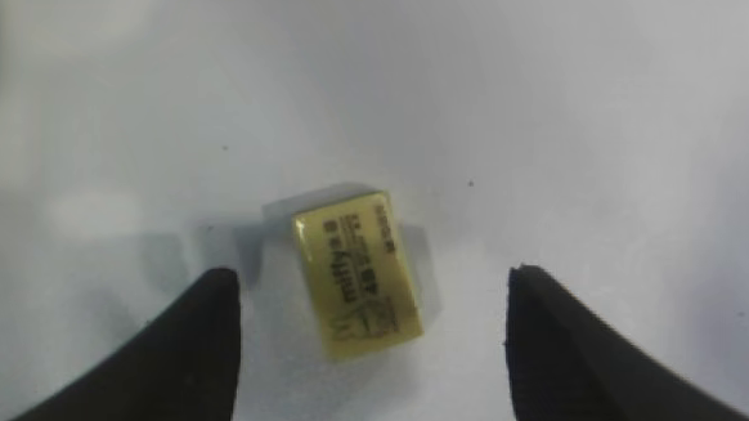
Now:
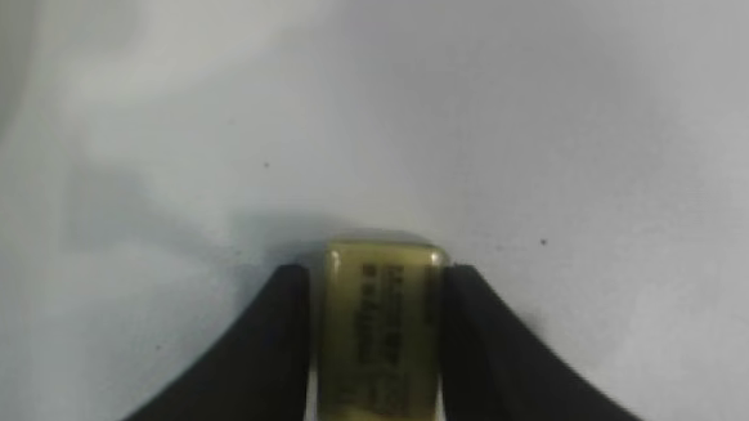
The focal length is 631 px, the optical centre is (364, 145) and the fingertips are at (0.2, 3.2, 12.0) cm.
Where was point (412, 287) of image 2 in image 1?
[369, 227]
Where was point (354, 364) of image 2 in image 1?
[343, 305]
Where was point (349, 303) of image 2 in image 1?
[322, 258]
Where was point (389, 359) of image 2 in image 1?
[369, 291]
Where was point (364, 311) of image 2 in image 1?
[337, 260]
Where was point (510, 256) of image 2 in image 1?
[444, 198]
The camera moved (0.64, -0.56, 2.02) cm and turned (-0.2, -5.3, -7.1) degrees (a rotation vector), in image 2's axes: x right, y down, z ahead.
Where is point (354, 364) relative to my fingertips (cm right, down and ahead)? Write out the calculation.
In image 1: (343, 305)
Lens distortion: small
With the camera's turn undone = (343, 305) rotated by (0.2, 5.3, 7.1) degrees = (382, 302)
Disparity in y = 302 - 364 = -62 px
Pixels from centre = 302 - 145 = 157 px
Depth = (focal length · move down - pixels from centre · move ahead) / disparity = (631 · (-0.56) - 157 · 2.02) / (-62) = (-353.36 - 317.14) / (-62) = -670.5 / (-62) = 10.8 cm
Right of the camera = (x - centre x) · depth / focal length = (354 - 364) · 10.8 / 631 = -0.2 cm
Down from the camera = (y - centre y) · depth / focal length = (364 - 145) · 10.8 / 631 = 3.7 cm
Offset = (right, down, depth) - fingertips = (-0.2, 3.7, 10.8) - (0.2, 3.2, 12.0) = (-0.4, 0.5, -1.2) cm
Between the fingers? yes
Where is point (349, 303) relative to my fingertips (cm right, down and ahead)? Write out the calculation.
In image 1: (322, 258)
Lens distortion: small
With the camera's turn undone = (322, 258) rotated by (0.2, 5.3, 7.1) degrees = (367, 253)
Disparity in y = 253 - 303 = -50 px
Pixels from centre = 253 - 145 = 108 px
Depth = (focal length · move down - pixels from centre · move ahead) / disparity = (631 · (-0.56) - 108 · 2.02) / (-50) = (-353.36 - 218.16) / (-50) = -571.52 / (-50) = 11.4 cm
Right of the camera = (x - centre x) · depth / focal length = (349 - 364) · 11.4 / 631 = -0.3 cm
Down from the camera = (y - centre y) · depth / focal length = (303 - 145) · 11.4 / 631 = 2.9 cm
Offset = (right, down, depth) - fingertips = (-0.3, 2.9, 11.4) - (0.2, 3.2, 12.0) = (-0.5, -0.3, -0.6) cm
Between the fingers? yes
